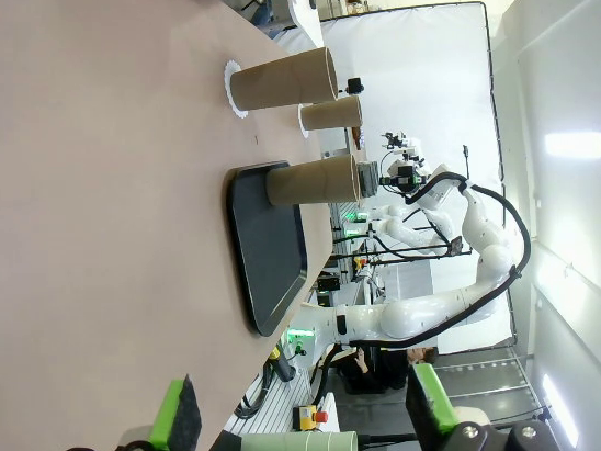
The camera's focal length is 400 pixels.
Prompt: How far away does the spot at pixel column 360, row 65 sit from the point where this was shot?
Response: 340.0cm

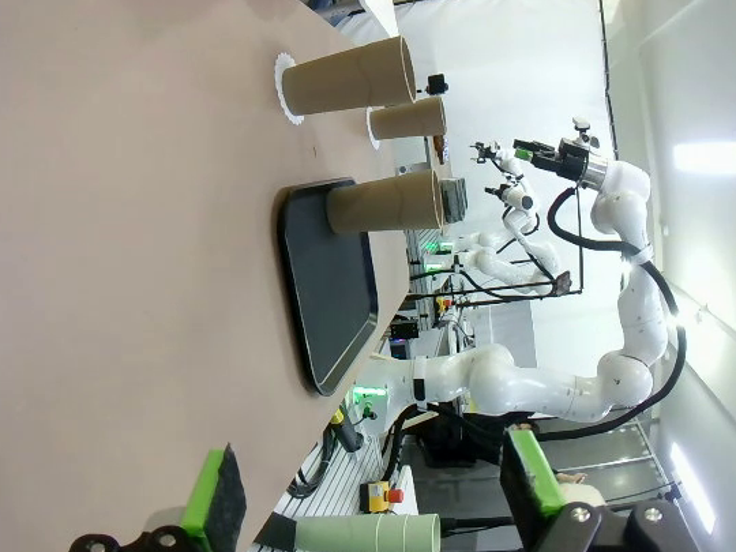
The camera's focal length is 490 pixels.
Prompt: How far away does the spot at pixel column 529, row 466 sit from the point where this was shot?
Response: 11.2cm

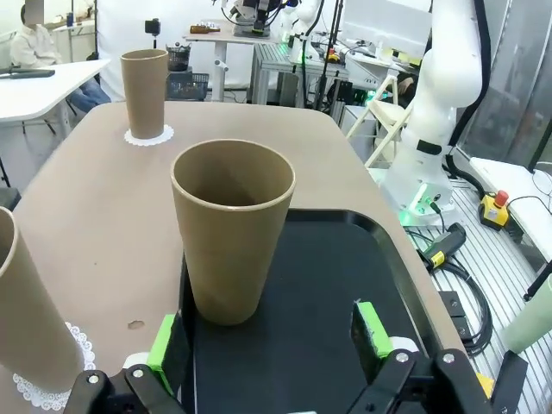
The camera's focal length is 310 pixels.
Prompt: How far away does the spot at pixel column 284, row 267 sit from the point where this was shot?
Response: 35.4cm

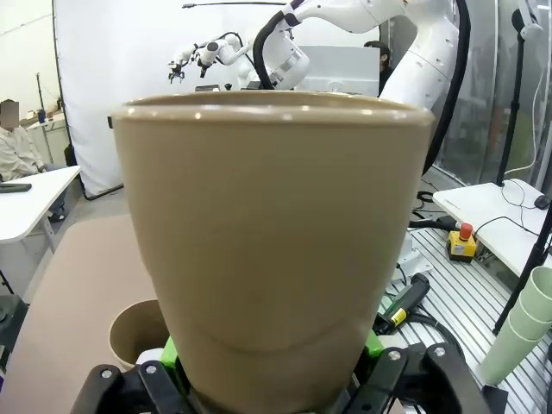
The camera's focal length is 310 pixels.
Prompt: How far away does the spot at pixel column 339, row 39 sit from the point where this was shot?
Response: 289.3cm

